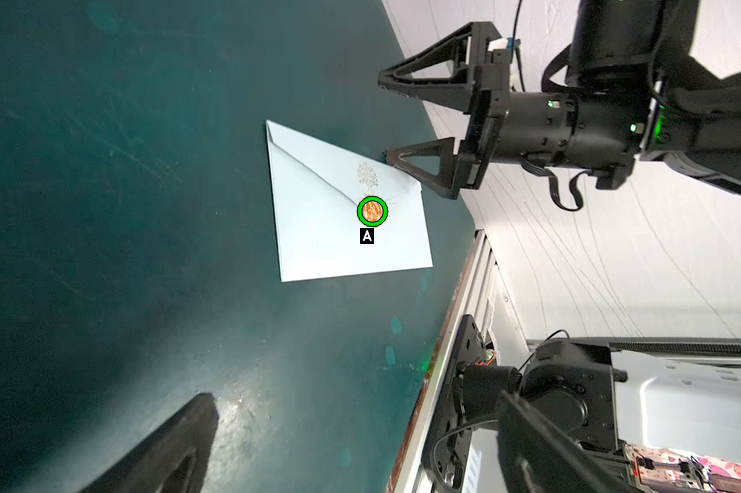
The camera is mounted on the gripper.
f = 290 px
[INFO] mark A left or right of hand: right
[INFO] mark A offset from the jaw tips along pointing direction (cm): 20.5
